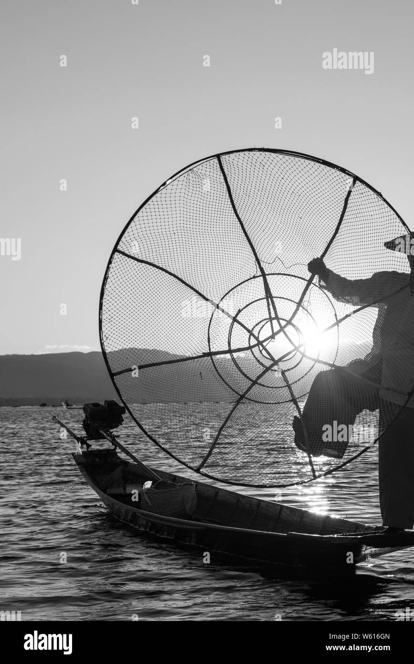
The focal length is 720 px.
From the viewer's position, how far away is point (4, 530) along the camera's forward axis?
44.6ft

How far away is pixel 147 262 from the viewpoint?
9.23m

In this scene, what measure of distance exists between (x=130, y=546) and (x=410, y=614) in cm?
516

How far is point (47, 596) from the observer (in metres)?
9.43

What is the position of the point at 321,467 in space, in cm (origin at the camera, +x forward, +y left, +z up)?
(859, -137, -162)

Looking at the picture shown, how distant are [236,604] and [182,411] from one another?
2434 millimetres

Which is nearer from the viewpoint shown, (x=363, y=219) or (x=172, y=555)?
(x=363, y=219)

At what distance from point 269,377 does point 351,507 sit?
276 inches

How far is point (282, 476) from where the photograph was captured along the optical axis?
8.67m

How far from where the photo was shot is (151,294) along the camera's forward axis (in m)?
9.20

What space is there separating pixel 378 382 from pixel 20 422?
69.4 metres

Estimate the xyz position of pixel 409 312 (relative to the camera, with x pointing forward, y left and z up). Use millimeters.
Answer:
(7938, -2244, 219)

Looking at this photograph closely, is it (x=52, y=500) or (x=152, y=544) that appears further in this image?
(x=52, y=500)

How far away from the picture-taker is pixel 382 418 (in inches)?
322

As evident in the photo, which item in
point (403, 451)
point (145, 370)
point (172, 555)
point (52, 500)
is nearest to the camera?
point (403, 451)

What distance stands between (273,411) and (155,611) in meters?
2.91

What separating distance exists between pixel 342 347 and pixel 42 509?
31.3 feet

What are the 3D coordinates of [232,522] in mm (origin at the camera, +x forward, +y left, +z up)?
(11883, -427, -3149)

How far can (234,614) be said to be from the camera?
8.44 meters

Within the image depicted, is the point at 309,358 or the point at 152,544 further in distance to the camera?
the point at 152,544

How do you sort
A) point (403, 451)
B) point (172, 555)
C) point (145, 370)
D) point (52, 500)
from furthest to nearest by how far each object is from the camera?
1. point (52, 500)
2. point (172, 555)
3. point (145, 370)
4. point (403, 451)

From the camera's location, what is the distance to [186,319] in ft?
30.3

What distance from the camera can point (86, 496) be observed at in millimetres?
17984
